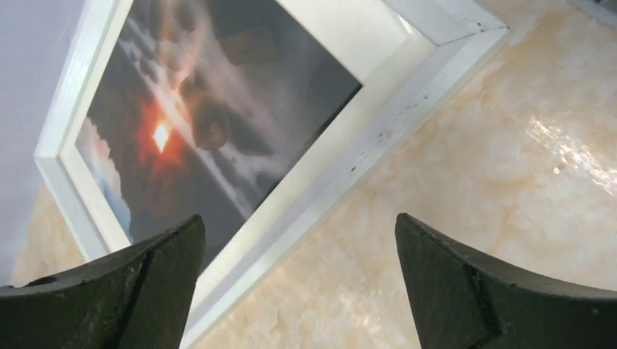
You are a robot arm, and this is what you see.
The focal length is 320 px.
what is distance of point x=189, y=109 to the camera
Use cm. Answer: about 30cm
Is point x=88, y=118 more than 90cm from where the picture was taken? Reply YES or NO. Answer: NO
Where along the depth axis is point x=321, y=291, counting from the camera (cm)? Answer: about 25cm
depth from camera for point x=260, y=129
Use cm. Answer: about 26cm
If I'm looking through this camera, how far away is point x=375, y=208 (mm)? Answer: about 218mm
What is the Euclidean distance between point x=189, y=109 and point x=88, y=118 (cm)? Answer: about 19cm
